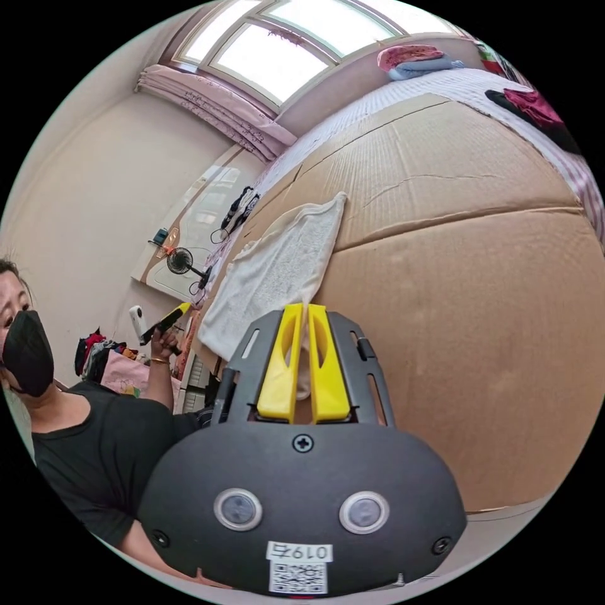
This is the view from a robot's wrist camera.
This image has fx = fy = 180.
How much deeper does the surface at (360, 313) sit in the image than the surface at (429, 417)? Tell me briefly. 0.11 m, approximately.
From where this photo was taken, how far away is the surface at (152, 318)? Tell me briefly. 1.61 m or so.
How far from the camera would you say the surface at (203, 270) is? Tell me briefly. 1.80 m from the camera.
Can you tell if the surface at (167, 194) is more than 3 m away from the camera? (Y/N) N
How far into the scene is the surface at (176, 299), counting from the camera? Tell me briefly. 1.79 m or so.
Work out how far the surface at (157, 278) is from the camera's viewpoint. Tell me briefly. Close to 1.59 m.
